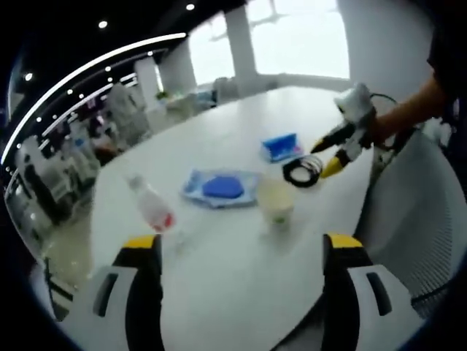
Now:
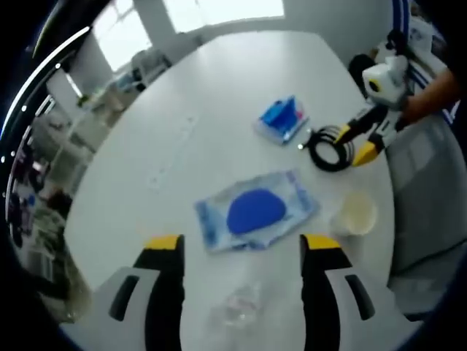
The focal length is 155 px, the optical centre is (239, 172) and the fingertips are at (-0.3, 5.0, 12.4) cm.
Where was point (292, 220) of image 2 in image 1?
[238, 200]
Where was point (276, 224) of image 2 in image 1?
[228, 199]
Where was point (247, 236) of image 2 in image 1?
[208, 197]
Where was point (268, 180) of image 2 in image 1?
[243, 174]
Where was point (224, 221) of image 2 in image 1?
[202, 184]
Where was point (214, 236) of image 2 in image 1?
[192, 189]
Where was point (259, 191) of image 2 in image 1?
[234, 179]
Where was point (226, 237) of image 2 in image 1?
[197, 192]
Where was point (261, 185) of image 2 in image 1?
[237, 175]
